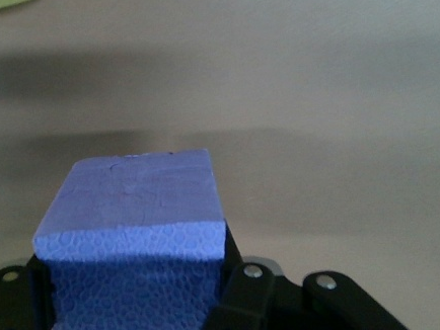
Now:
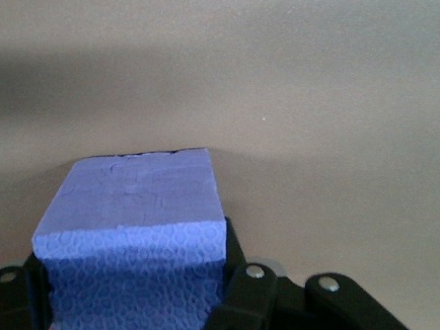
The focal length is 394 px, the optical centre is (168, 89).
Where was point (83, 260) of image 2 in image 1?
moved
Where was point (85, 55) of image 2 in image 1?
[130, 147]
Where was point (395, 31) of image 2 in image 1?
[335, 153]
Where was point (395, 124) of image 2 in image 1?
[333, 211]
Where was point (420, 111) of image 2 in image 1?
[350, 205]
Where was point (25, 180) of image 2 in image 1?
hidden
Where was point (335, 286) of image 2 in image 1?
on the gripper
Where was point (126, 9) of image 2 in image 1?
[159, 122]
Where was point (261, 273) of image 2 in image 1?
on the gripper
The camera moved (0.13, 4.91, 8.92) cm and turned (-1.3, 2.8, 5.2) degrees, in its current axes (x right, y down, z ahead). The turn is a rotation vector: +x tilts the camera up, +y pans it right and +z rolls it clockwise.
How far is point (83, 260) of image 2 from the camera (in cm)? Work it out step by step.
Same point in image 1: it moved, so can't triangulate
Depth by eye ≈ 11.6 cm
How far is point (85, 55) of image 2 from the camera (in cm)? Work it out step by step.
Same point in image 1: (130, 147)
Lens distortion: small
Without the rotation = (130, 147) rotated by (1.3, -2.8, -5.2) degrees = (116, 142)
Shift in y = 142 − 55 = 87 px
Pixels from centre = 142 − 89 = 53 px
Depth = (focal length × move down − pixels from centre × move ahead) / shift = (394 × 4.91 − 53 × 8.92) / 87 = (1934.54 − 472.76) / 87 = 1461.78 / 87 = 16.8 cm
